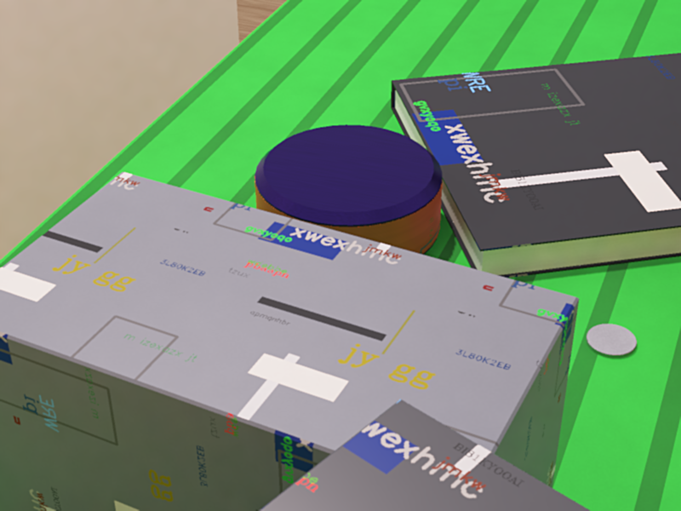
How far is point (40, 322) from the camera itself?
339mm

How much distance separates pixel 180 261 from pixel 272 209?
144mm

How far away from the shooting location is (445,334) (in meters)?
0.333

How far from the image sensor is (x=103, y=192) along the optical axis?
0.398 meters

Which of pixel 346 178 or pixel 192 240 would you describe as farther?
pixel 346 178

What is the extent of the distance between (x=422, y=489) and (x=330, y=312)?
0.111 metres

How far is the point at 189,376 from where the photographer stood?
1.047 feet

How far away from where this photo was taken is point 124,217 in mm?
384

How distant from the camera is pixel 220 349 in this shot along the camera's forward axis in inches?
12.92

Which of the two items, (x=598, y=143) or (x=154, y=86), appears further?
(x=154, y=86)

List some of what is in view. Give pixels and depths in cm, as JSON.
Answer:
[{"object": "can", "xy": [355, 184], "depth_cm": 50.9}]

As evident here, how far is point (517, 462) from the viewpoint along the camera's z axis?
326mm

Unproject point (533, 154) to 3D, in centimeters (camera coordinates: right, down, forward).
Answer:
(9.4, -4.9, 56.5)

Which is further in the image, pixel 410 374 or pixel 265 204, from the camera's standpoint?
pixel 265 204

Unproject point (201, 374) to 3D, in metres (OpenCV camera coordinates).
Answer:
(-0.038, 0.033, 0.320)

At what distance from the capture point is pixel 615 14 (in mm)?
744

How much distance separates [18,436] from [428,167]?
0.234m
